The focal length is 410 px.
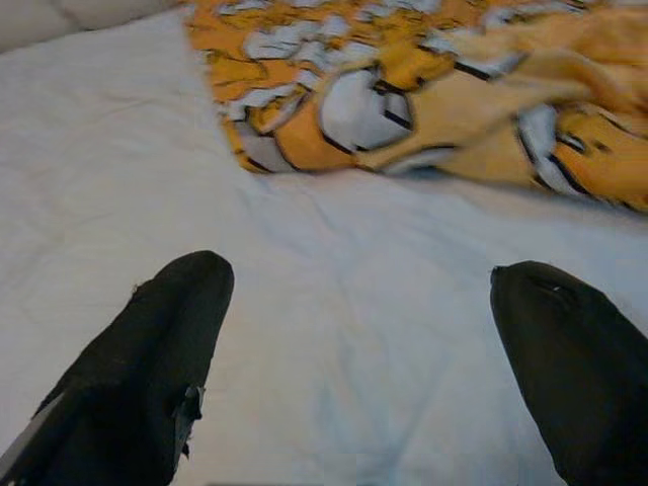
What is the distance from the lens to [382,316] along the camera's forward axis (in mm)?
301

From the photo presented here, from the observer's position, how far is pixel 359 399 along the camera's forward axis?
26.7cm

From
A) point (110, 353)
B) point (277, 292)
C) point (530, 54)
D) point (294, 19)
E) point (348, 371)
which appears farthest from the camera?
point (294, 19)

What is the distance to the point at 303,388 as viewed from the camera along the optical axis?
0.273m

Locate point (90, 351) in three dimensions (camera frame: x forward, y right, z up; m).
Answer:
(0.063, -0.036, -0.016)

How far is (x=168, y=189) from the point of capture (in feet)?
1.464

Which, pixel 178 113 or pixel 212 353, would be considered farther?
pixel 178 113

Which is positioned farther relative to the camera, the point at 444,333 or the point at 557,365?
the point at 444,333

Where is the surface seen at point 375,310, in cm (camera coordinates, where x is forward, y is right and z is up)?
(30.5, 3.5, -4.8)

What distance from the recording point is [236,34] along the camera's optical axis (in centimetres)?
77.8

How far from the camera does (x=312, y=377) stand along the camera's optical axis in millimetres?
277

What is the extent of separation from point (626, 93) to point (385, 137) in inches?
9.04

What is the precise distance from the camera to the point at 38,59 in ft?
2.809

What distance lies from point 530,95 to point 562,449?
0.349m

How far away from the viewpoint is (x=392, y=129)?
38.3 cm

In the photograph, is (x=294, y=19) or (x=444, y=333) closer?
(x=444, y=333)

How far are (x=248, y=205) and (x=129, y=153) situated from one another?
21.8cm

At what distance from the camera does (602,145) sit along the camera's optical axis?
0.329 meters

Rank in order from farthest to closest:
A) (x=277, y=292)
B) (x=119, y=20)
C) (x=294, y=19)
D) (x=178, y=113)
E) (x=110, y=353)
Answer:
(x=119, y=20) → (x=294, y=19) → (x=178, y=113) → (x=277, y=292) → (x=110, y=353)

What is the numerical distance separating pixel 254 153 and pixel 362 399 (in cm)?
29.2

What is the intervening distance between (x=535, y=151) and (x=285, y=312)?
24.1 centimetres

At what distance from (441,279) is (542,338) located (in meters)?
0.241

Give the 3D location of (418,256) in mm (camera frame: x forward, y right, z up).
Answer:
(333, 73, -10)
